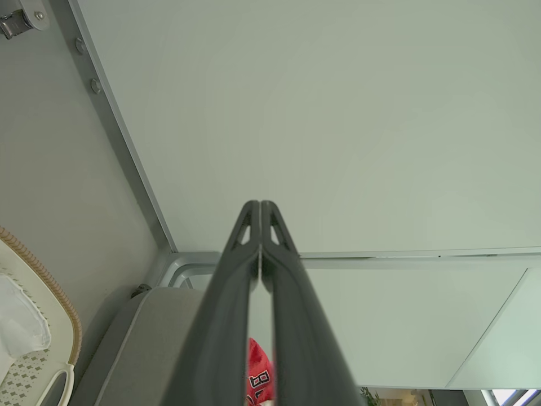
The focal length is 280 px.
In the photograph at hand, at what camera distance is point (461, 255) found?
86.0 cm

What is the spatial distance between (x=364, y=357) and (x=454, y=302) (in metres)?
0.48

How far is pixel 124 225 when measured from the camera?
771 mm

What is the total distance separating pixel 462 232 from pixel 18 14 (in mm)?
1125

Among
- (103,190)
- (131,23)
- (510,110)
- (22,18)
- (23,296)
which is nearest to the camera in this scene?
(23,296)

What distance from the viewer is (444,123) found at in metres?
0.61

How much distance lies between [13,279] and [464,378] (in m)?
1.74

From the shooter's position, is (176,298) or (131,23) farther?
(176,298)

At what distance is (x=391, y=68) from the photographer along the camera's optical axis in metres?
0.55

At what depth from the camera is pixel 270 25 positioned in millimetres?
519

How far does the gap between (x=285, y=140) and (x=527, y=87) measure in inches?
19.53

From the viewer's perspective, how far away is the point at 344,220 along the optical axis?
80.4 cm

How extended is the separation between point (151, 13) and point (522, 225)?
105.0 centimetres

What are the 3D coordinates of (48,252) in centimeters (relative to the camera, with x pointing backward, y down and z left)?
(-52.0, 10.1, 44.8)

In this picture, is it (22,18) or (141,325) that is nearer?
(22,18)

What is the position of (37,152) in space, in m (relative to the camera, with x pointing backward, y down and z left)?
(-0.497, -0.099, 0.456)

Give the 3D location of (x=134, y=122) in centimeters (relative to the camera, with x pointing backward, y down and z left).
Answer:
(-65.2, -19.9, 33.4)

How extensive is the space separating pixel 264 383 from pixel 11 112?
2.475ft

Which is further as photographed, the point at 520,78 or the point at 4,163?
the point at 520,78

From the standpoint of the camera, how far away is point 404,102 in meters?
0.59

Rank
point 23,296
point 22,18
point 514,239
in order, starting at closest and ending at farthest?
point 23,296, point 22,18, point 514,239

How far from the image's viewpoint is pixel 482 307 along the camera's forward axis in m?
0.99

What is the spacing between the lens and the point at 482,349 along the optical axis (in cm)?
115.4
